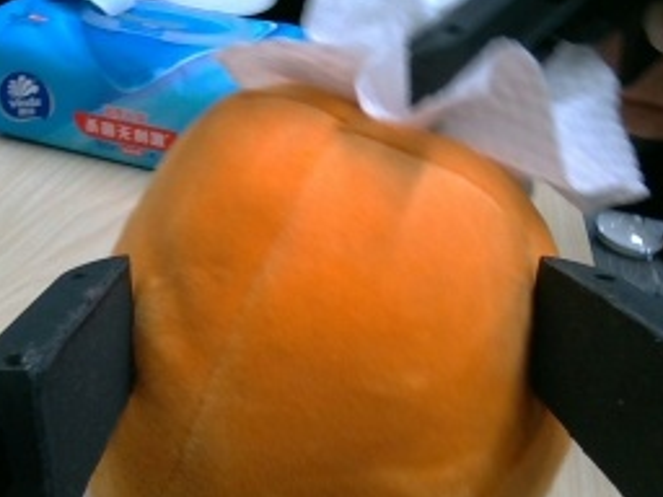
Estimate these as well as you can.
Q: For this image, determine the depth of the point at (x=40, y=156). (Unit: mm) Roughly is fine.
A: 316 millimeters
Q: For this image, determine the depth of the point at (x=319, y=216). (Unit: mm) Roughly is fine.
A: 85 millimeters
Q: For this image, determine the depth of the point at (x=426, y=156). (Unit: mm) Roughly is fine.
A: 105 millimeters
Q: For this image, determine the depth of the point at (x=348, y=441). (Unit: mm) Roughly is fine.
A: 81 millimeters
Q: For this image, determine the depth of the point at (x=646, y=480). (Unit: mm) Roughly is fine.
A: 75 millimeters
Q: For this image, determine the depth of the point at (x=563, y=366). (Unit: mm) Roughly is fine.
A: 91 millimeters
